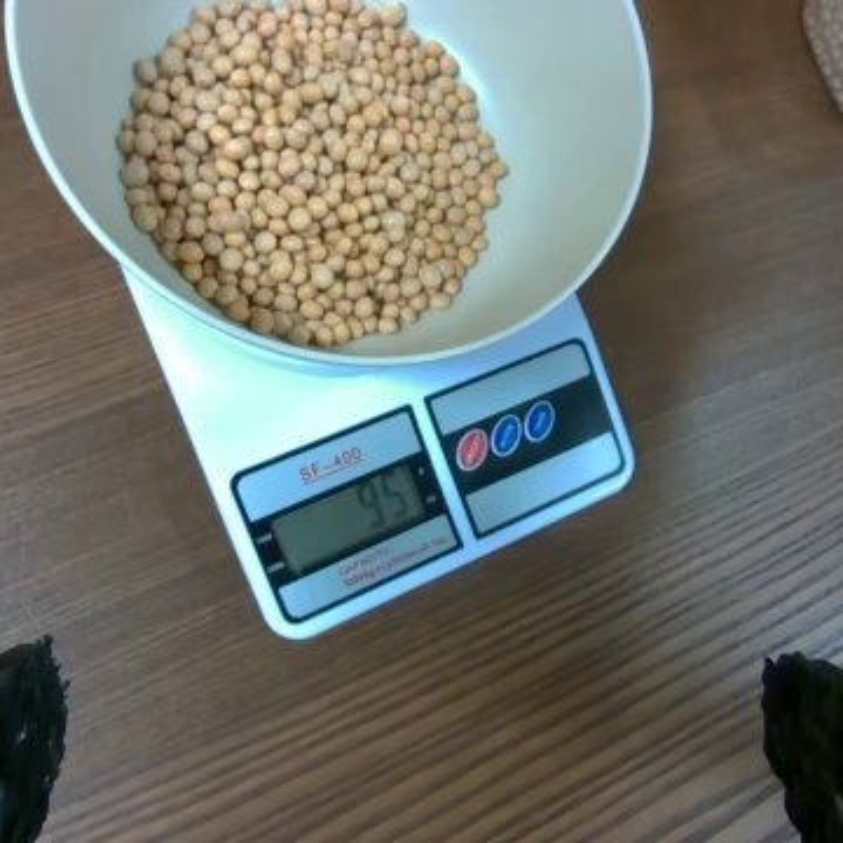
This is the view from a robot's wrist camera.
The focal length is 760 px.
The lateral move that lines the hand up with the white bowl located at (553, 57) is 0.04 metres to the right.
The distance from the fingertips to the small white scale located at (387, 469) is 0.17 metres.
Per the wrist feed, pointing the jaws at the white bowl located at (553, 57) needs a move up.
